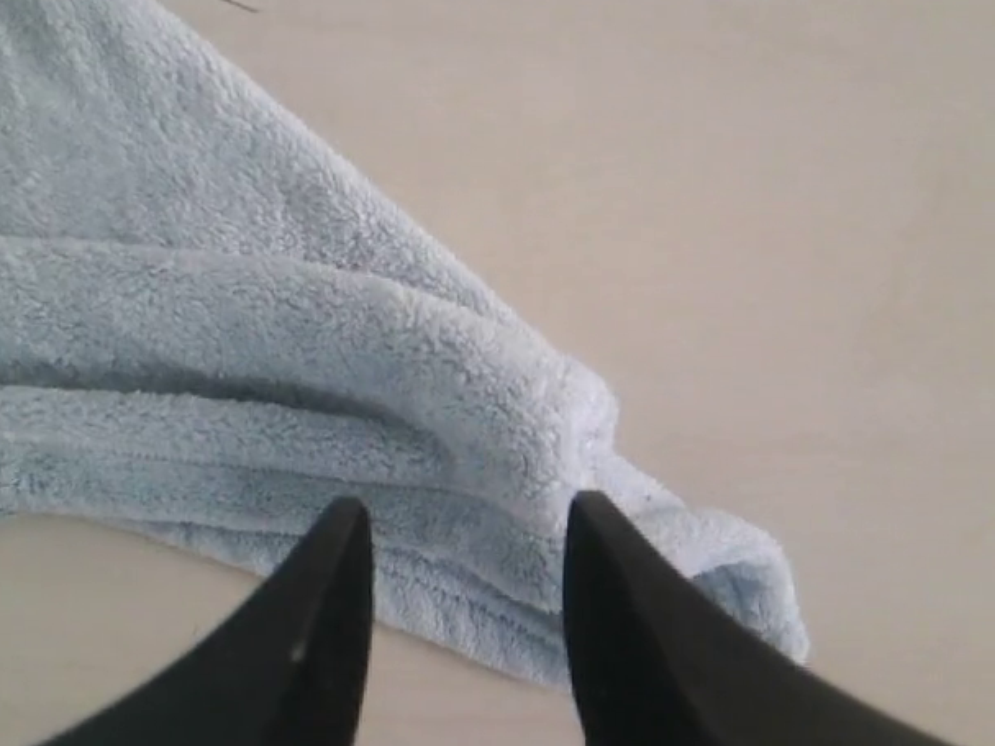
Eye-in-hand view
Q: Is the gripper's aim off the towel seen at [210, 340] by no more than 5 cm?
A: no
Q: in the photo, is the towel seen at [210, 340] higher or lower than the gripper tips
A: higher
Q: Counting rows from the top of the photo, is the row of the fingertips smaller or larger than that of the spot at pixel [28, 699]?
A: smaller
